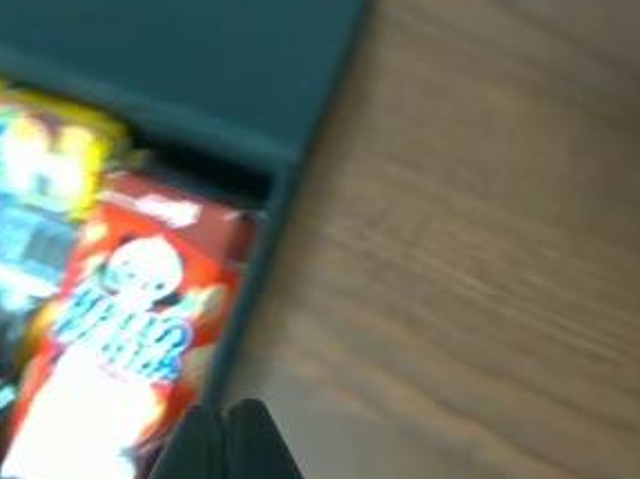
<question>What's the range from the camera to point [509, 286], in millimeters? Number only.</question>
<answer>396</answer>
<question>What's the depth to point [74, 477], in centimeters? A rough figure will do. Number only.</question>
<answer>30</answer>
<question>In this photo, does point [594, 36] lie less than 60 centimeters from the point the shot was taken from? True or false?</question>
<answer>True</answer>
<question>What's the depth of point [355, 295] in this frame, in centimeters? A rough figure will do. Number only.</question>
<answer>39</answer>
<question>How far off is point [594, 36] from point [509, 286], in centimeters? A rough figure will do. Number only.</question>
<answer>14</answer>
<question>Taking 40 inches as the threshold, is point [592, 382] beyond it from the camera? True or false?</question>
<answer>False</answer>
